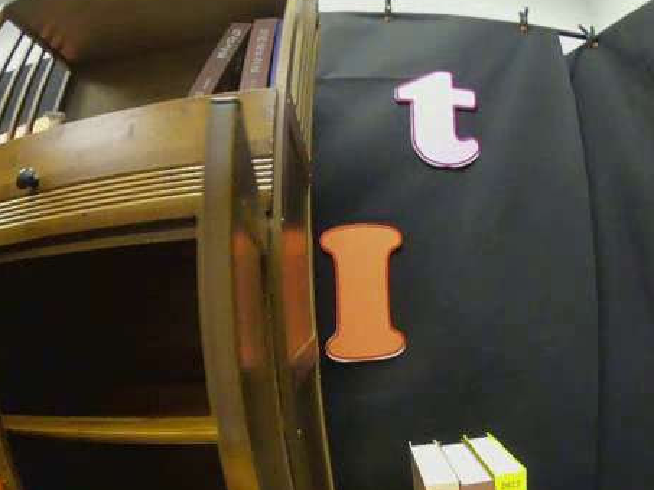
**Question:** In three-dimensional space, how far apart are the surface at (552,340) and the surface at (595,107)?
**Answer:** Roughly 0.848m.

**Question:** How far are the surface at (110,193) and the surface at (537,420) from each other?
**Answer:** Roughly 1.040m.

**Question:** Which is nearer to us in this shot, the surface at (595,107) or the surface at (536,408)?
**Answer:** The surface at (536,408).

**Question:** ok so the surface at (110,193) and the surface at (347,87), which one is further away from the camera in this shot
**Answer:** The surface at (347,87).

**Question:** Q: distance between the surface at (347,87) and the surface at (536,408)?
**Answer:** Roughly 1.031m.

